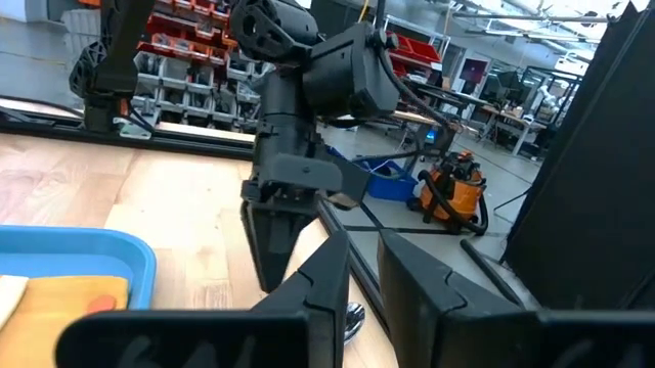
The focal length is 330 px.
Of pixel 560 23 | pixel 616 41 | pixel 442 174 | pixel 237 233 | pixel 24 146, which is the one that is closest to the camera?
pixel 237 233

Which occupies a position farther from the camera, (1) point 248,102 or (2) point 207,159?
(1) point 248,102

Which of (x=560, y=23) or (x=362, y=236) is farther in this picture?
(x=560, y=23)

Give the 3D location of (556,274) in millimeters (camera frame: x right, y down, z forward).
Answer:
(1341, 527, 1933)

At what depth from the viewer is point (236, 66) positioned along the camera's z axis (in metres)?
2.137

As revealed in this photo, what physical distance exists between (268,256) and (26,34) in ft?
18.270

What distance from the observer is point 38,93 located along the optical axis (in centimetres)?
267.2

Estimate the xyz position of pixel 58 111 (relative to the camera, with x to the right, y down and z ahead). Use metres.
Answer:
(-0.516, -0.140, 0.624)

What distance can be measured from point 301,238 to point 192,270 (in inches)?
6.40

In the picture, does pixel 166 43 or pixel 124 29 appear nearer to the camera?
pixel 124 29

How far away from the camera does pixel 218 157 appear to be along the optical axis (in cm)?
68.0

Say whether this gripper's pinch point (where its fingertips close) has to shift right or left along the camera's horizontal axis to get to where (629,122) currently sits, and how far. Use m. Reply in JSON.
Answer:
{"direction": "right", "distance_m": 1.522}

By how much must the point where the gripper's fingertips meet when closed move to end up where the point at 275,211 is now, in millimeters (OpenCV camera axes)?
(-53, 2, 154)

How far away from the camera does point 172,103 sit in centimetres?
209.6

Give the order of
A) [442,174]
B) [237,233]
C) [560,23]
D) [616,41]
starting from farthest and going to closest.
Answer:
[560,23] → [442,174] → [616,41] → [237,233]

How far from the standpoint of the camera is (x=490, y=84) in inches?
191.74

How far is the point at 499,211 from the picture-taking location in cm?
332.1

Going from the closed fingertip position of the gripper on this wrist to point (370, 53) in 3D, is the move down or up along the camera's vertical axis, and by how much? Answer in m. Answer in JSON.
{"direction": "up", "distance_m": 0.126}

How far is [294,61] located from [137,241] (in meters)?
0.255

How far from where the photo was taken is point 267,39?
292 millimetres

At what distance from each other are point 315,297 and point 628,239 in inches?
81.95

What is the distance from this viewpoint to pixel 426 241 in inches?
94.11

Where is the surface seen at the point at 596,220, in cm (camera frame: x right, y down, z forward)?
(142.4, 18.7, 174.4)

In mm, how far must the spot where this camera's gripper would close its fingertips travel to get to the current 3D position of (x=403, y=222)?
2569

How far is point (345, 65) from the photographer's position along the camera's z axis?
26.5cm

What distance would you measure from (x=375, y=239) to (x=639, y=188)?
54.79 inches

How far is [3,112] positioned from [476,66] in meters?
5.377
